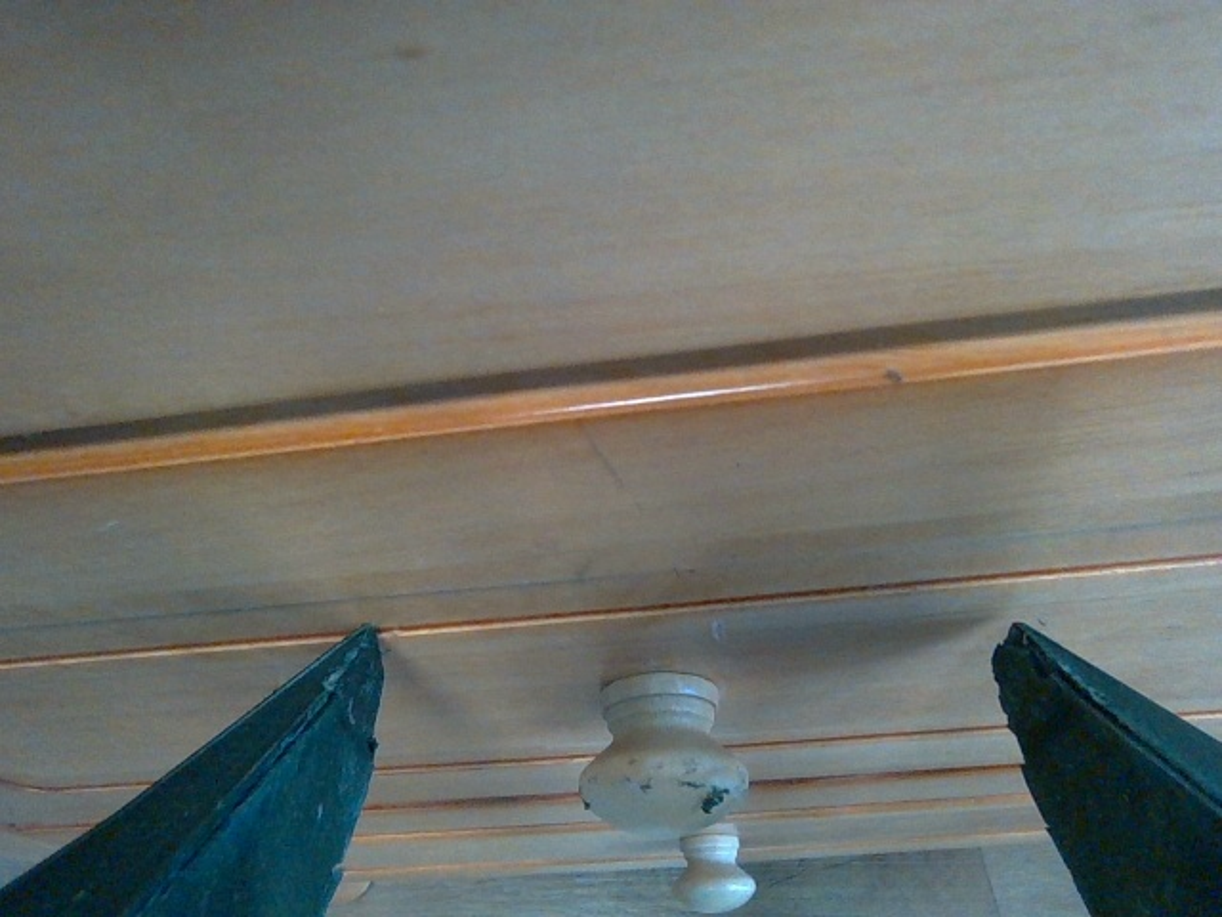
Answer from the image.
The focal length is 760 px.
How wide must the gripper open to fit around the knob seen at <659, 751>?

approx. 2.0 centimetres

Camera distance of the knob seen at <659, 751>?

approx. 10.4 centimetres

